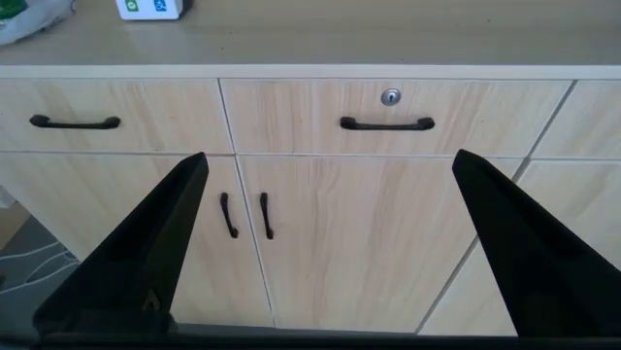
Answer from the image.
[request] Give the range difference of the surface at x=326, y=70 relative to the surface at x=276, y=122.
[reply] about -2.1 inches
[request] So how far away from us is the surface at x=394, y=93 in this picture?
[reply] about 14.4 inches
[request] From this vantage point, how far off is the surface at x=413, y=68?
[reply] about 13.4 inches
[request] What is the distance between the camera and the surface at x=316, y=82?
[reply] about 13.8 inches
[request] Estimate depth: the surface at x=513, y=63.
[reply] about 13.6 inches
